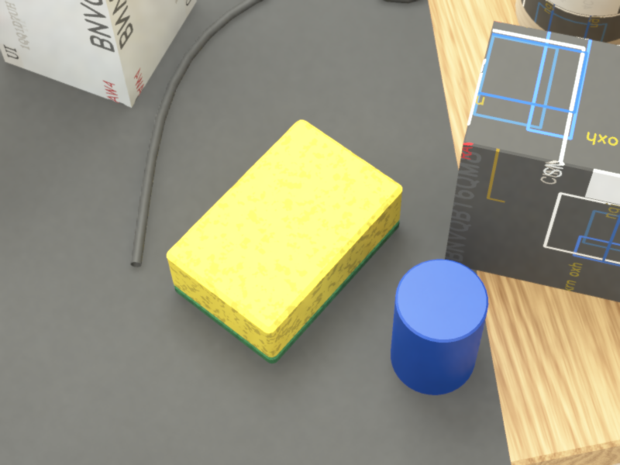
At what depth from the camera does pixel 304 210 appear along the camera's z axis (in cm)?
56.2

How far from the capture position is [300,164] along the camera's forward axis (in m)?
0.573

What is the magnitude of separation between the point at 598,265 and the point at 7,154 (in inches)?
11.19

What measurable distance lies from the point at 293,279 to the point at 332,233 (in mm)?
28

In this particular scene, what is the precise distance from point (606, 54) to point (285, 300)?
0.545 ft

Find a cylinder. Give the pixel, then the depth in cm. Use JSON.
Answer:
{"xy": [438, 326], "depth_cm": 50.9}

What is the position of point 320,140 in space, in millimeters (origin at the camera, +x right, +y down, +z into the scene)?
(5, -42, 579)

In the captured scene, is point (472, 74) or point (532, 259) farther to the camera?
point (472, 74)

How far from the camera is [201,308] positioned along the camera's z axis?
57.2 cm

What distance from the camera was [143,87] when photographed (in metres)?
0.638

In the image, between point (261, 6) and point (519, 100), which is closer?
point (519, 100)

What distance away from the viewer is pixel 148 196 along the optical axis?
0.602m

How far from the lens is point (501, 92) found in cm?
51.1

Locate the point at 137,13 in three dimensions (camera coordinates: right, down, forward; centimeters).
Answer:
(-8.0, -10.2, 59.8)

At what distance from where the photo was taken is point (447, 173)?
0.610 meters

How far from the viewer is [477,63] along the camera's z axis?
2.108 feet

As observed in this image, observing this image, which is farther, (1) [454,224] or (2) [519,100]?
(1) [454,224]

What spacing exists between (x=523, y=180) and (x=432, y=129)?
0.119m
